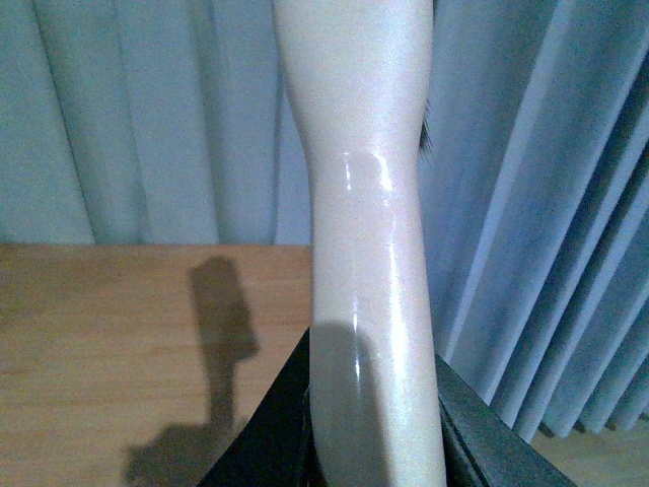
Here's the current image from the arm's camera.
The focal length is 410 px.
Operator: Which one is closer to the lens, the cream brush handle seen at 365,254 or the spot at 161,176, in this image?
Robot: The cream brush handle seen at 365,254
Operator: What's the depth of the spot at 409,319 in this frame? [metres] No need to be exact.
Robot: 0.07 m
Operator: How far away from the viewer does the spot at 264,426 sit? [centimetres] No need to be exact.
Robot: 7 cm
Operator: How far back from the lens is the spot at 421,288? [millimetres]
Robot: 76 mm
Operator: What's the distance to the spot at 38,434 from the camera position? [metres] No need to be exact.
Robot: 0.36 m
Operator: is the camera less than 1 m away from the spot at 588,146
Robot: Yep
